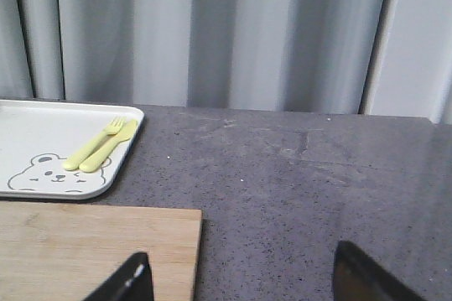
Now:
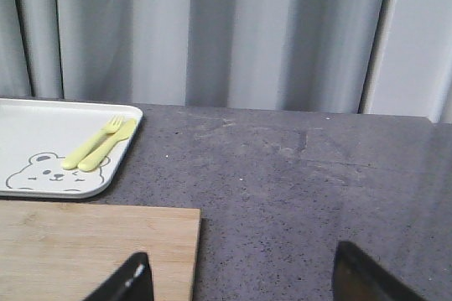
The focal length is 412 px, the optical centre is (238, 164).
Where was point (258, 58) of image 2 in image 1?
[259, 59]
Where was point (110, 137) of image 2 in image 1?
[111, 138]
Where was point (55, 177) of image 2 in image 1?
[57, 178]
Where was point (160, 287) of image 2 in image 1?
[161, 287]
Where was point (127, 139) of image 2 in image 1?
[128, 140]
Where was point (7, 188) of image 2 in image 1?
[9, 189]
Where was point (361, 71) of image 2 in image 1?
[362, 72]
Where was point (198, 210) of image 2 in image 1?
[199, 211]
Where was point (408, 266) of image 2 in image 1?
[409, 266]
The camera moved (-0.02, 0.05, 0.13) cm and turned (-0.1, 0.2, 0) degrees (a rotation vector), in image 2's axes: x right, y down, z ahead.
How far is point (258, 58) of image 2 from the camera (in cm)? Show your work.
In image 1: (259, 59)
Lens distortion: small
With the camera's turn undone = (259, 59) rotated by (0.1, -0.2, 0) degrees = (258, 58)
Disparity in x = 258 − 258 = 0 px, too small to triangulate
Depth ≈ 73.6 cm
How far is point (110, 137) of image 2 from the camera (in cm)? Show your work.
In image 1: (111, 138)
Lens distortion: small
With the camera's turn undone = (111, 138) rotated by (0.1, -0.2, 0) degrees = (109, 137)
Disparity in x = 109 − 110 = -1 px, too small to triangulate
Depth ≈ 61.4 cm
